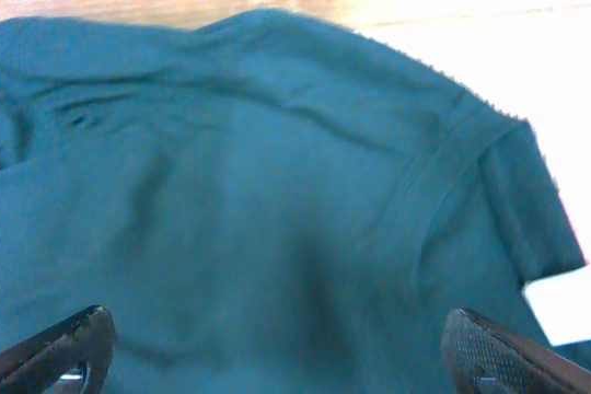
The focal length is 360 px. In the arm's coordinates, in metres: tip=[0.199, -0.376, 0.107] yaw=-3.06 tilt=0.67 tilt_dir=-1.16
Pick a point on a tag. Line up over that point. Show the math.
Tag: at (579, 300)
Spot straight below the gripper: (329, 293)
Error right in the image: about 0.124 m
Error up in the image: about 0.000 m
Image right, in the arm's axes = (cos(yaw), sin(yaw)) = (cos(-3.06), sin(-3.06)) = (-0.997, -0.082)
Image up, in the arm's axes = (-sin(yaw), cos(yaw)) = (0.082, -0.997)
Move = error right * image right + error up * image up = 0.124 * (-0.997, -0.082) + 0.000 * (0.082, -0.997) = (-0.124, -0.010) m
New position = tip + move = (0.199, -0.376) + (-0.124, -0.010) = (0.075, -0.386) m
Length of the move = sqrt((-0.124)^2 + (-0.010)^2) = 0.124 m
Lined up before moving (within 0.02 m)? 0.124 >= 0.02, so no
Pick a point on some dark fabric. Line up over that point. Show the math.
Dark fabric: at (235, 180)
Spot straight below the gripper: (329, 293)
Error right in the image: about -0.061 m
Error up in the image: about 0.072 m
Image right, in the arm's axes = (cos(yaw), sin(yaw)) = (cos(-3.06), sin(-3.06)) = (-0.997, -0.082)
Image up, in the arm's axes = (-sin(yaw), cos(yaw)) = (0.082, -0.997)
Move = error right * image right + error up * image up = -0.061 * (-0.997, -0.082) + 0.072 * (0.082, -0.997) = (0.067, -0.067) m
New position = tip + move = (0.199, -0.376) + (0.067, -0.067) = (0.266, -0.443) m
Length of the move = sqrt(0.067^2 + (-0.067)^2) = 0.095 m
Lined up before moving (within 0.02 m)? 0.095 >= 0.02, so no
